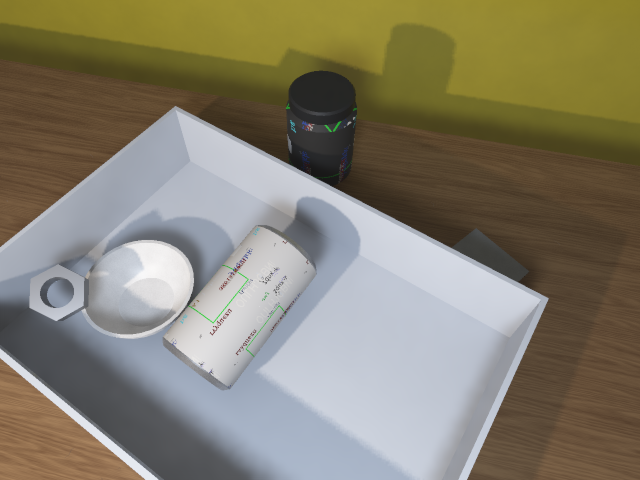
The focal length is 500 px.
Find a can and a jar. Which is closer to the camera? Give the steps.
Can: pixel (241, 306), depth ≈ 37.0 cm
Jar: pixel (321, 125), depth ≈ 46.0 cm
Comparison: 37.0 < 46.0
Closer to the camera: can
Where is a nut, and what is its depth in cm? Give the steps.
Location: (42, 287)
Endpoints: (30, 279), (86, 307)
Size in the image = √((86 - 30)² + (307 - 279)²) = 63 px
Actual size ≈ 4.7 cm
Depth = focal length · actual size / size in the image = 500 · 4.7 / 63 = 37.3 cm
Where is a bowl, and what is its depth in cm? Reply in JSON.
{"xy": [138, 289], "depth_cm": 45.3}
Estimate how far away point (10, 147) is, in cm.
55.9
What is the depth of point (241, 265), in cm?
38.3
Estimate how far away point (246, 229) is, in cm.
49.8
